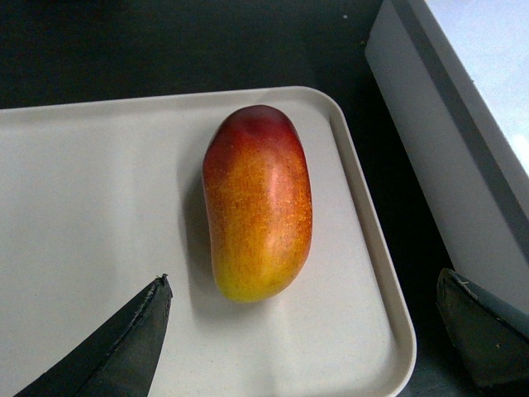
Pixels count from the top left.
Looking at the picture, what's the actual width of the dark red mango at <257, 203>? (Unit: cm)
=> ~5.5 cm.
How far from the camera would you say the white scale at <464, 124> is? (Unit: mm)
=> ~156 mm.
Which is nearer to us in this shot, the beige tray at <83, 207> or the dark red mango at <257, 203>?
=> The dark red mango.
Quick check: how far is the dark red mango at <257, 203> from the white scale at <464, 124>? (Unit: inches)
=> ~4.1 in.
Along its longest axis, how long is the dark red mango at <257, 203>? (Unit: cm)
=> ~10.7 cm.
